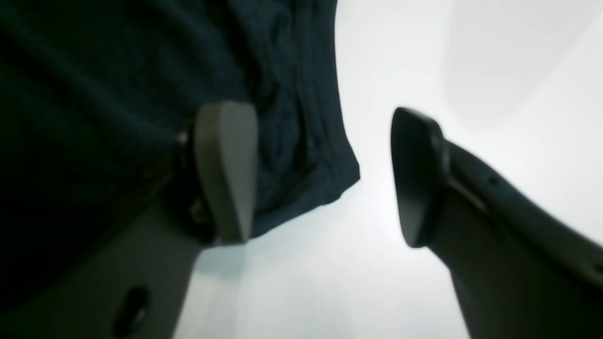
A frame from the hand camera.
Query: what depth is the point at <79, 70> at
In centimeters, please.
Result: 15.7 cm.
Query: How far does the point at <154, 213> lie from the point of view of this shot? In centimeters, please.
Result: 7.6 cm.
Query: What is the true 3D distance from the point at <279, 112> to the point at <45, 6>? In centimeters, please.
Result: 12.2 cm.
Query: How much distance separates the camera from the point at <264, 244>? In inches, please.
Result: 6.8 in.
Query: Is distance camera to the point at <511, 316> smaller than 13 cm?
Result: Yes.
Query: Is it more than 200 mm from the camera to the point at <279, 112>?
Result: No.
